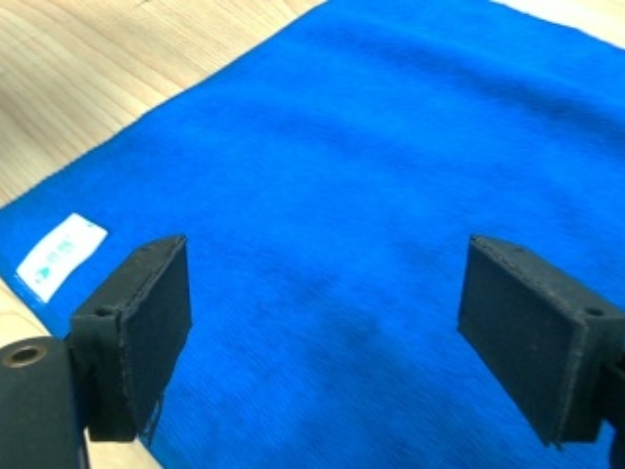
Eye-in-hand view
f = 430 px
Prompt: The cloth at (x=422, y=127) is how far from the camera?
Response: 202 mm

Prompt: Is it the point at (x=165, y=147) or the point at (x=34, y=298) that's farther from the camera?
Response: The point at (x=165, y=147)

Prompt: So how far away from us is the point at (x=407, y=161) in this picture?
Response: 191 mm

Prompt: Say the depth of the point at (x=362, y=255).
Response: 166 mm

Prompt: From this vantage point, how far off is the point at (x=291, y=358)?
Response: 145 mm

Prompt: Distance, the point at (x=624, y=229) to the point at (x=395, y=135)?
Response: 98 mm

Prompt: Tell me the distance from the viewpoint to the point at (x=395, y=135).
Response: 200 mm

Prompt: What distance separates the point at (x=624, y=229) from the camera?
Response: 171 mm

